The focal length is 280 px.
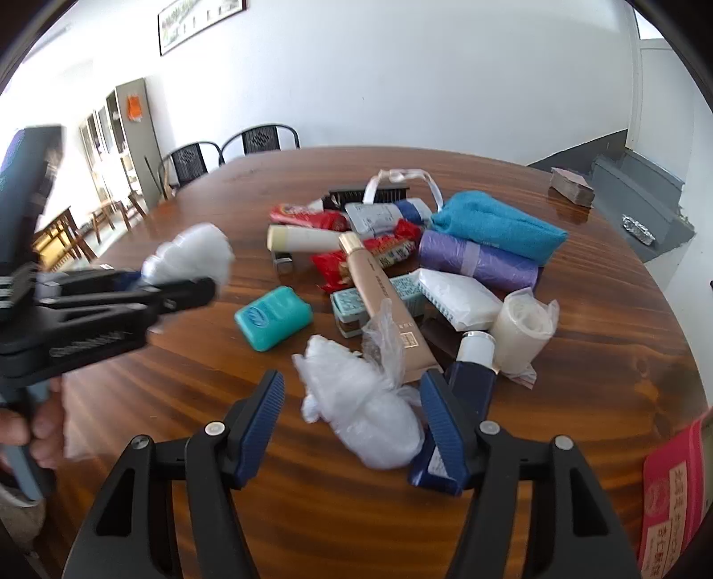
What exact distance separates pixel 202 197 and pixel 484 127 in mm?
1728

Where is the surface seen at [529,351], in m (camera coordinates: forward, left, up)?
(0.113, -0.088, -0.023)

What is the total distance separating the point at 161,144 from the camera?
81.82 inches

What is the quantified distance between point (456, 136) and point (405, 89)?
0.453 meters

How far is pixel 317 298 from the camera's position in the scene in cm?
17.4

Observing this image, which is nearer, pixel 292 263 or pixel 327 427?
pixel 327 427

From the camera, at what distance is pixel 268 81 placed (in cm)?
148.1

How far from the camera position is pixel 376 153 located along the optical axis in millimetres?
478

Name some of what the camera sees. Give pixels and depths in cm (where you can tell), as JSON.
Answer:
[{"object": "dark blue tube", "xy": [468, 388], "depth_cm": 10.1}, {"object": "beige tube", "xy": [379, 294]}]

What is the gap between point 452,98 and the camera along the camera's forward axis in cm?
127.0

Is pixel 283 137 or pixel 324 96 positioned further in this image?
pixel 283 137

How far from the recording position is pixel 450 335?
0.145 m

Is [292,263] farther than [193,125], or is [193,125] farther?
[193,125]

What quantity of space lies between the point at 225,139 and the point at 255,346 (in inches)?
99.25

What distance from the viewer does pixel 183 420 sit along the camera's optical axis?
11.2cm

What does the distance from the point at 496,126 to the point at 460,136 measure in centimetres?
26.3

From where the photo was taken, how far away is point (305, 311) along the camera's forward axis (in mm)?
158

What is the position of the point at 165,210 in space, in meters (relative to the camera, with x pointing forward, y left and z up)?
(0.360, 0.307, 0.156)
